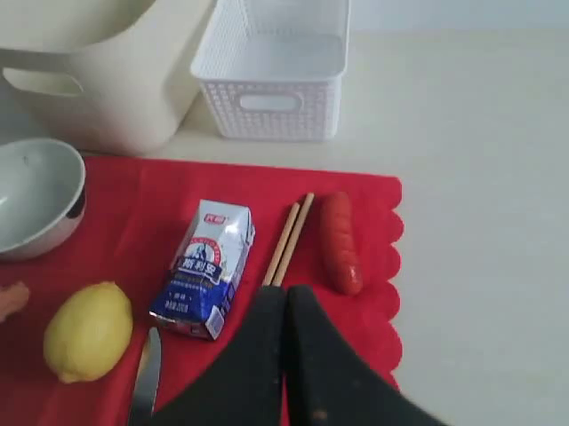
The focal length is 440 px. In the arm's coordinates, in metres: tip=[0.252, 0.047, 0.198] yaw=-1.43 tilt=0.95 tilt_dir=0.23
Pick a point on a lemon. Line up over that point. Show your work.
Lemon: at (90, 330)
Where the gripper would land: (319, 422)
Error right in the picture ≈ -0.153 m
Error up in the picture ≈ 0.053 m
Picture right, in the arm's axes = (cos(yaw), sin(yaw)) = (cos(-1.43), sin(-1.43)) = (0.140, -0.990)
Picture up, in the arm's axes = (-sin(yaw), cos(yaw)) = (0.990, 0.140)
Move = error right · picture right + error up · picture up = -0.153 · (0.140, -0.990) + 0.053 · (0.990, 0.140) = (0.031, 0.159) m
New position = tip + move = (0.252, 0.047) + (0.031, 0.159) = (0.283, 0.206) m
Length of the move = √(0.031² + 0.159²) = 0.162 m
Already lined up (within 0.02 m)? 0.162 ≥ 0.02, so no
